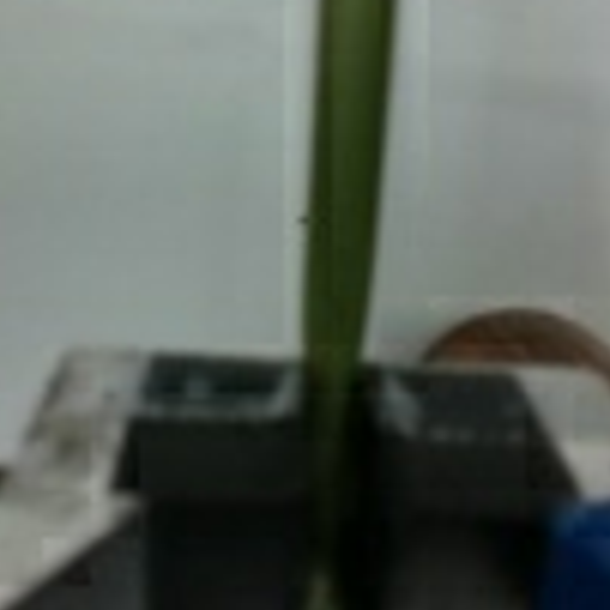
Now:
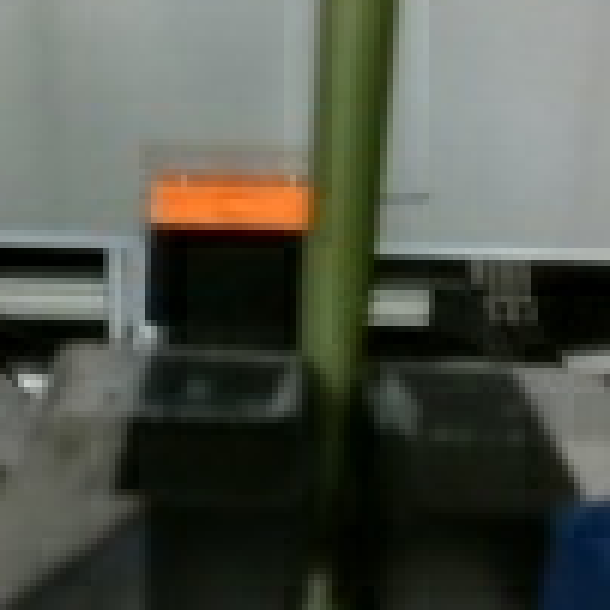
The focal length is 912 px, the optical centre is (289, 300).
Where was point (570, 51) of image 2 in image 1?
out of view
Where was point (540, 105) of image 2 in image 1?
out of view
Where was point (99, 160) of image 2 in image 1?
out of view
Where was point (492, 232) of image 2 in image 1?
out of view
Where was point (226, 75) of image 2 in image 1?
out of view
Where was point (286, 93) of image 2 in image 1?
out of view
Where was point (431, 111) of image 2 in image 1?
out of view
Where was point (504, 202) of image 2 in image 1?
out of view
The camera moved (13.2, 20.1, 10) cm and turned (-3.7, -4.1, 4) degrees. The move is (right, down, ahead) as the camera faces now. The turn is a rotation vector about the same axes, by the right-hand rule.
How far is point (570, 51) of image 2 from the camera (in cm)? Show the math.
Match in image 1: out of view, so can't triangulate
Depth by eye ≈ 29.8 cm
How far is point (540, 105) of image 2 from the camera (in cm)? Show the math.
Match in image 1: out of view, so can't triangulate
Depth by eye ≈ 30.3 cm
